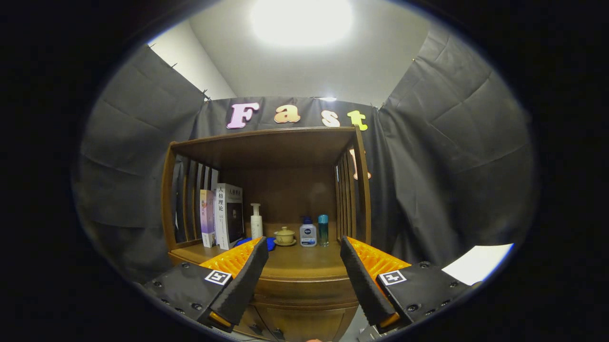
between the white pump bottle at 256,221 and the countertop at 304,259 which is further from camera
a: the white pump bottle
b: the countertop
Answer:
a
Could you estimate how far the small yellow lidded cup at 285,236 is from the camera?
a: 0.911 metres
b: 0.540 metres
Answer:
b
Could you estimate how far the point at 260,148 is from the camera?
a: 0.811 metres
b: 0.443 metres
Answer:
b
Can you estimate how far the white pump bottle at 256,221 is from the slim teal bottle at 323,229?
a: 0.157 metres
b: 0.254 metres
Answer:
b
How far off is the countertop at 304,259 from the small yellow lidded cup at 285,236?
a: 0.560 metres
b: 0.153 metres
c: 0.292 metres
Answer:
b
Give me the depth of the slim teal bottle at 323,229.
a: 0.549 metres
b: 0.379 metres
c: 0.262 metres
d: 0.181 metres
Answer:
a
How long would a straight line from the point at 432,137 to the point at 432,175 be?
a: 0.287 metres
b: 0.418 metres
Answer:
a
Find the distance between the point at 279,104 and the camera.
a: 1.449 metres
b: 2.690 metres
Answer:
a
